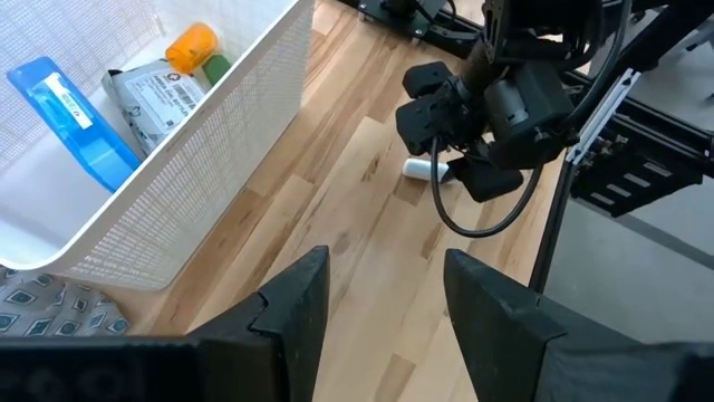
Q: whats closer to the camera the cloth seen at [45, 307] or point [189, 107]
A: the cloth seen at [45, 307]
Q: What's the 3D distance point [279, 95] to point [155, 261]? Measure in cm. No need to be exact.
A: 23 centimetres
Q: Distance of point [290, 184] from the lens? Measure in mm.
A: 505 millimetres
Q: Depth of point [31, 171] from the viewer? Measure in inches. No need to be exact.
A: 18 inches
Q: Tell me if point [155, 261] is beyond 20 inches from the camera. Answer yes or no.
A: no
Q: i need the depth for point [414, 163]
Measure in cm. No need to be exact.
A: 52 centimetres
